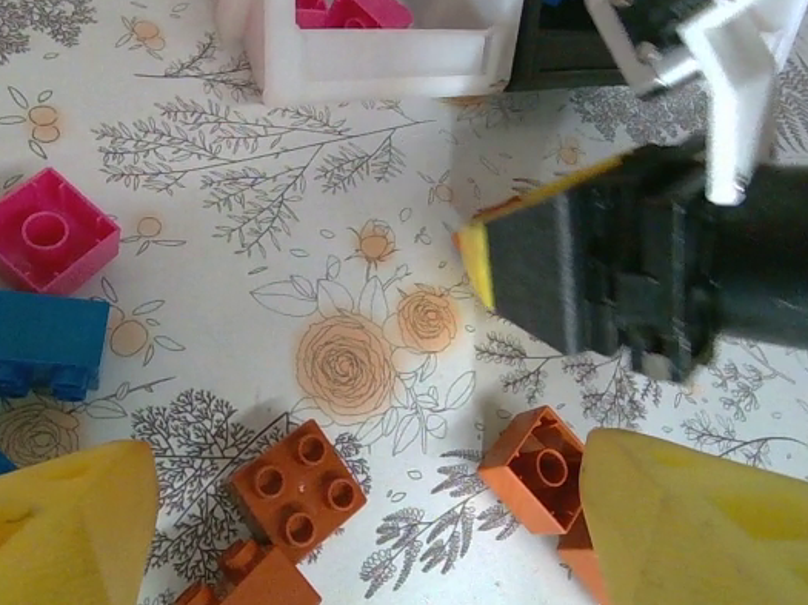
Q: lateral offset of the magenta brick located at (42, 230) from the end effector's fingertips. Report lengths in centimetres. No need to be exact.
left: 10 centimetres
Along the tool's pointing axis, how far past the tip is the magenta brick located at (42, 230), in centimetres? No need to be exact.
roughly 10 centimetres
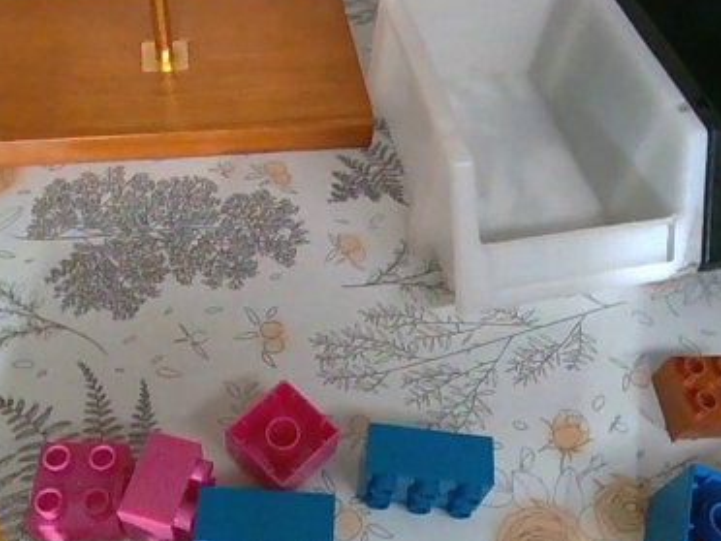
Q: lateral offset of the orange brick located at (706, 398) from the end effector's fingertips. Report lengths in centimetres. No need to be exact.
right: 14 centimetres
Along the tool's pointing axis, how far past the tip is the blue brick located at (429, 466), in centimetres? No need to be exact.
roughly 15 centimetres
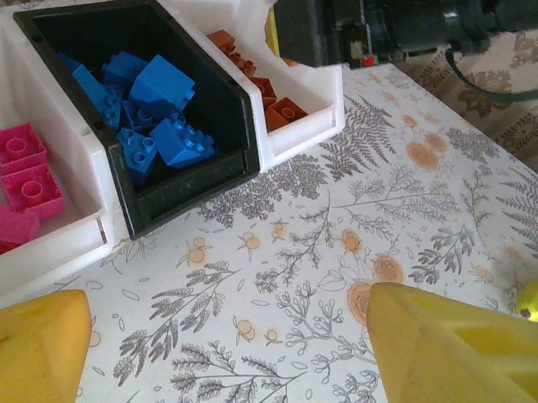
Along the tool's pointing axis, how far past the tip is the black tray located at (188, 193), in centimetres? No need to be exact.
roughly 17 centimetres
